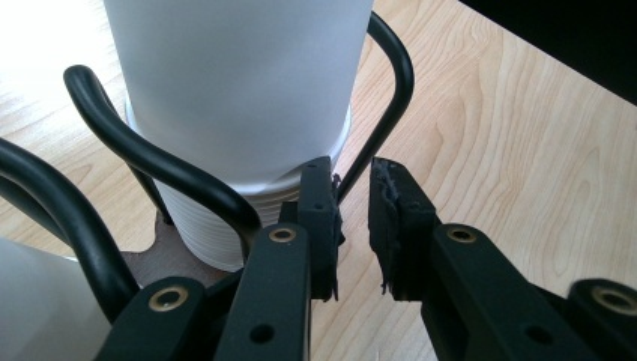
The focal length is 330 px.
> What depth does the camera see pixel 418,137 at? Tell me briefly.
Pixel 418,137 appears at a camera distance of 10in.
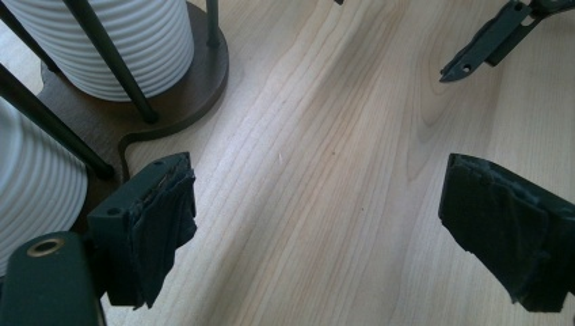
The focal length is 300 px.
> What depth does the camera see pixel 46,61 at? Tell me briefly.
Pixel 46,61 appears at a camera distance of 6in.
